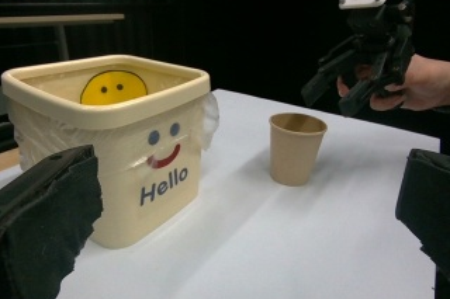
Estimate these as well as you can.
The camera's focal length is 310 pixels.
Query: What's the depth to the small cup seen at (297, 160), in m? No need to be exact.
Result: 0.39 meters.
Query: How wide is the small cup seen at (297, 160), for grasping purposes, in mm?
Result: 59 millimeters.
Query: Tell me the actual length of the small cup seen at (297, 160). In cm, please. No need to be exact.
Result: 10 centimeters.
